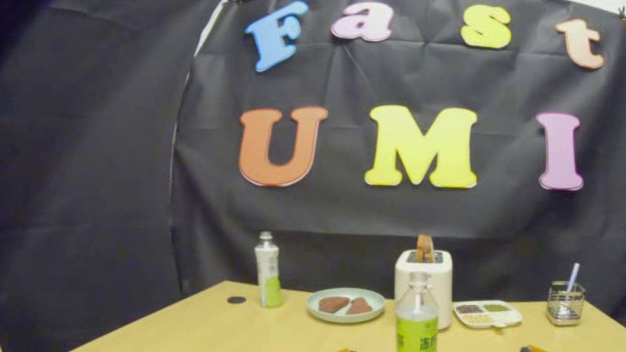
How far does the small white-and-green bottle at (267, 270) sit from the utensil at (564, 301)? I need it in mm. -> Around 730 millimetres.
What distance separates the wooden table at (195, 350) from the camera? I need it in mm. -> Around 504 millimetres.
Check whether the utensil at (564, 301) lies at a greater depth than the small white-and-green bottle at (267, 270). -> No.
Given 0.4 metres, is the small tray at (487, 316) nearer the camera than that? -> No.
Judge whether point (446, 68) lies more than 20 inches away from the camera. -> Yes.
